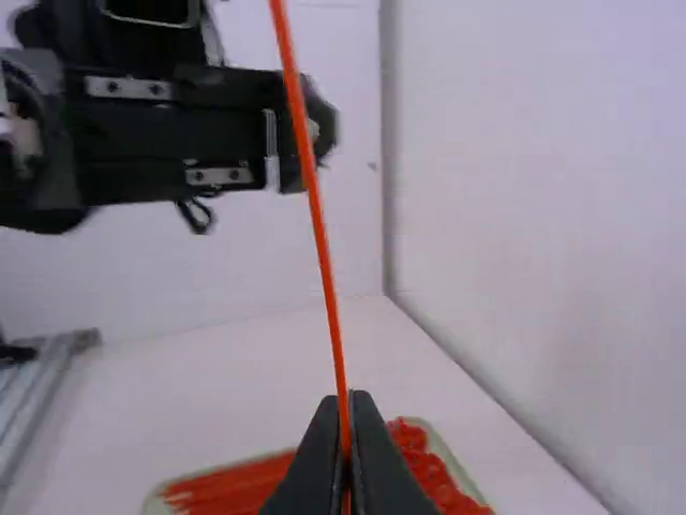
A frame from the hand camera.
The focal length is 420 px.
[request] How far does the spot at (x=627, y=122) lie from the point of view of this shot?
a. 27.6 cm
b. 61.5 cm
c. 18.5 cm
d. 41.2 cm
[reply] d
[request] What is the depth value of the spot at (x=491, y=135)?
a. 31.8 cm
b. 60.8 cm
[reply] b
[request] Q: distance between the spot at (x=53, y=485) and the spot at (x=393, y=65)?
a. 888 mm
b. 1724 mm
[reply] a
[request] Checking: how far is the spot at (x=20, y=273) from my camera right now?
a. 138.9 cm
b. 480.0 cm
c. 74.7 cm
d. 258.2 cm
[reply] c
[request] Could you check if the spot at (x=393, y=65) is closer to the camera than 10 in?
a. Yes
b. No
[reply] b
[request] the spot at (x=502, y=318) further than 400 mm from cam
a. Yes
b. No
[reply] a
